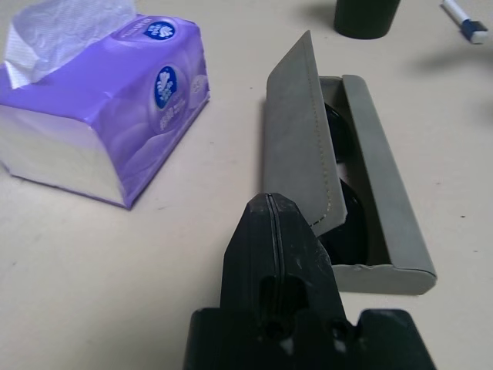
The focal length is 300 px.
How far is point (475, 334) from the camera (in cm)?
13.2
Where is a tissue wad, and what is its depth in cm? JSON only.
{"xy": [91, 130], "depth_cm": 13.9}
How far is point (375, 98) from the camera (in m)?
0.26
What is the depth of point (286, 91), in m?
0.18
